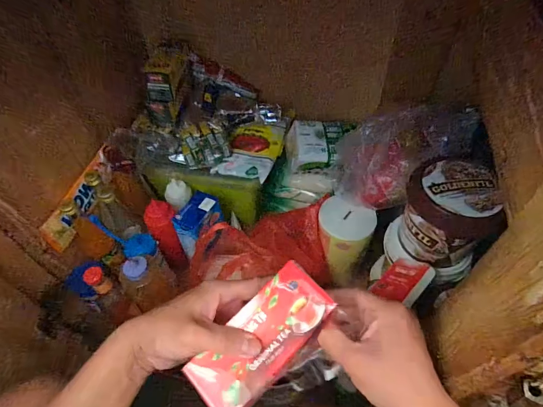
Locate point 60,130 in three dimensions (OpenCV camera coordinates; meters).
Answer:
(-0.380, -0.132, 0.599)

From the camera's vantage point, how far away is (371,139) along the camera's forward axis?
2.081 feet

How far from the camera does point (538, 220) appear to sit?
0.663 ft

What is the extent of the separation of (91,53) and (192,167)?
281 mm

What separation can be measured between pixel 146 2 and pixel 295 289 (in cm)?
63.8

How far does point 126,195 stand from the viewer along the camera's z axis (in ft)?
2.349

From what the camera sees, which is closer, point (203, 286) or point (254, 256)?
point (203, 286)

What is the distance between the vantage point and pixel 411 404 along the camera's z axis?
27.6 centimetres

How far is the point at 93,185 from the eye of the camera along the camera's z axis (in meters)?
0.664

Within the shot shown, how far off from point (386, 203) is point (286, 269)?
14.32 inches

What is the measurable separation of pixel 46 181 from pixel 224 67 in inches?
17.06

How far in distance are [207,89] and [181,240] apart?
0.348 meters

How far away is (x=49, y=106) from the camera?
57.4cm

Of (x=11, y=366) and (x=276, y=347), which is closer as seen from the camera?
(x=276, y=347)

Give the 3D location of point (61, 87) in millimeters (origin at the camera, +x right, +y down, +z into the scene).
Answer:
(-372, -206, 588)

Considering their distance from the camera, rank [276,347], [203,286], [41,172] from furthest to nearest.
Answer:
[41,172] → [203,286] → [276,347]

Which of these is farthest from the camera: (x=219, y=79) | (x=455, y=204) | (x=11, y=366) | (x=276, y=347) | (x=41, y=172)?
(x=219, y=79)

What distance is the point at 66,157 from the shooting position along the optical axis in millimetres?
614

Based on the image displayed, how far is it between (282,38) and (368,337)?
0.659 m

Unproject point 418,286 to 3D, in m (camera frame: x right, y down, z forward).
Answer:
(0.199, 0.113, 0.451)

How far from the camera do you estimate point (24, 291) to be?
548 millimetres

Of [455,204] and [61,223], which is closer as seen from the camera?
[455,204]

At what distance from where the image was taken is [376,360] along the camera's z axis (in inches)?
11.47
